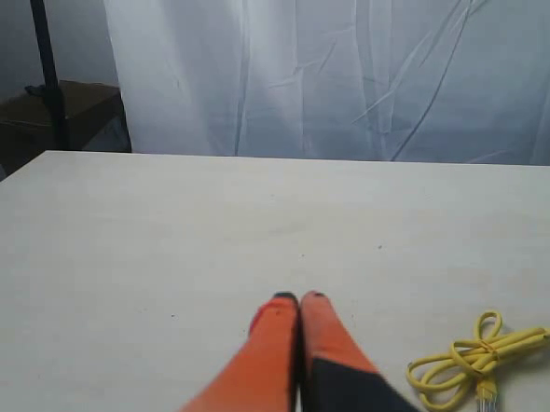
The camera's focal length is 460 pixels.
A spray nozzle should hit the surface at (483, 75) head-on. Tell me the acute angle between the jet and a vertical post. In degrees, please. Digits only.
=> 90
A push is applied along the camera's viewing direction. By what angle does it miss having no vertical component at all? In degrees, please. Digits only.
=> 29
